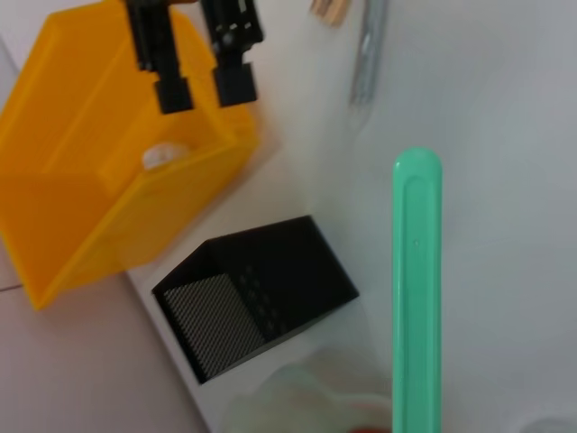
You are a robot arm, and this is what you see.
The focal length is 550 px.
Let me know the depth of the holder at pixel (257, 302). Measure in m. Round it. ~0.32 meters
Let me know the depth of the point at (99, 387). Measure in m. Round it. ~0.48 meters
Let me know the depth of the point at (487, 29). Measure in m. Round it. ~0.32 meters
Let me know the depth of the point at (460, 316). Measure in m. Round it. ~0.35 meters
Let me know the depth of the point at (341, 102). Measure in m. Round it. ~0.38 meters
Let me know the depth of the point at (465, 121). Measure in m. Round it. ~0.33 meters
